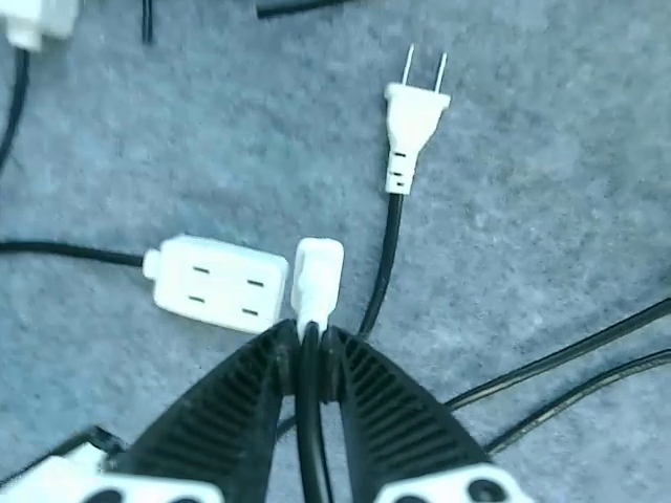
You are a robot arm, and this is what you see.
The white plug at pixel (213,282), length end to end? 5.6 cm
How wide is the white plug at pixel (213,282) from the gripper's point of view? 3.2 cm
